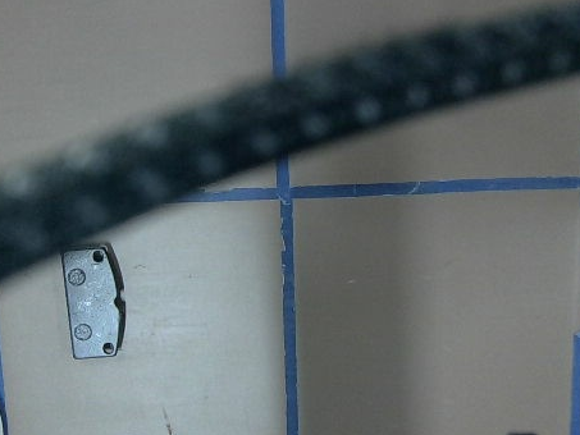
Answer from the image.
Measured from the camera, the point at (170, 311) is 19 in away.
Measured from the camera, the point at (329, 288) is 19 in away.
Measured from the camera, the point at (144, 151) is 6 in away.
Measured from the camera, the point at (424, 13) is 18 in away.
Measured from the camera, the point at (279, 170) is 18 in away.
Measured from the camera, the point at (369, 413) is 20 in away.
